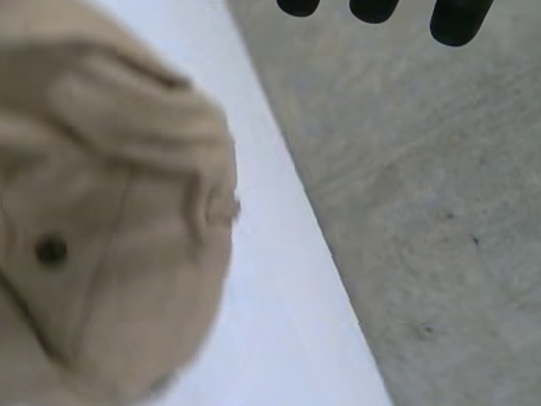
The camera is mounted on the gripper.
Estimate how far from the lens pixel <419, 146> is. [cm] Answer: 68.7 centimetres or so.
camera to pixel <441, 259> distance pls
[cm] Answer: 66.7 centimetres or so.
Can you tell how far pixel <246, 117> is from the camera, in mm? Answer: About 713 millimetres.
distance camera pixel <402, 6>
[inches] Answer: Around 27.8 inches.
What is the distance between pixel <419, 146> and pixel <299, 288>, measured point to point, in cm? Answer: It comes to 23.0 centimetres.
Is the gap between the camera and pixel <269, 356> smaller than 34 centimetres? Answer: no
